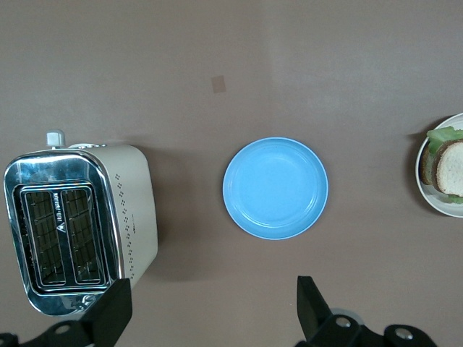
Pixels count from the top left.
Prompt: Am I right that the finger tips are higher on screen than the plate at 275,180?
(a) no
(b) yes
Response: (a) no

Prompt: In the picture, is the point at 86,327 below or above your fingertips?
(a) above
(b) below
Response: (b) below

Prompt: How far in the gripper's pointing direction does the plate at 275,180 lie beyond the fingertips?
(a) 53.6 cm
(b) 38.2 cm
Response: (b) 38.2 cm

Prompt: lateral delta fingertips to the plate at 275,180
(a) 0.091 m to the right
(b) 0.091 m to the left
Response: (a) 0.091 m to the right

